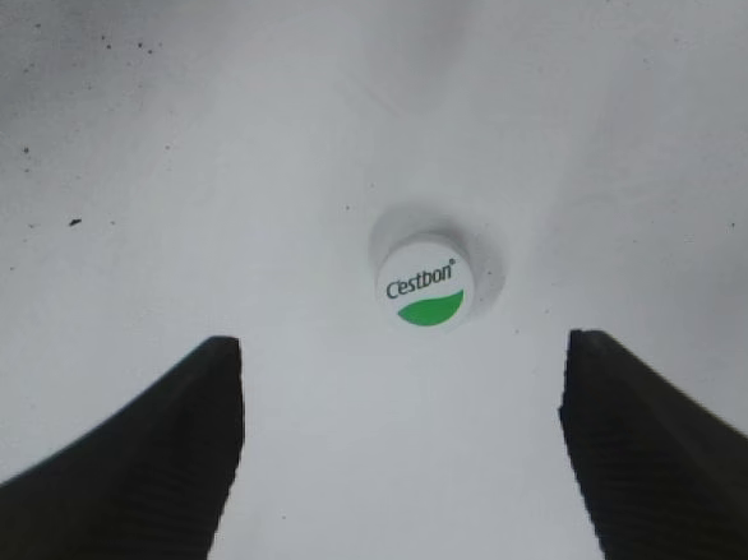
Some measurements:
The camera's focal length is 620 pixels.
The remaining forward travel before the fingers are even with the cap @ x=426, y=285 is 58 millimeters.
The lateral offset of the cap @ x=426, y=285 from the gripper fingertips is 7 millimeters right.
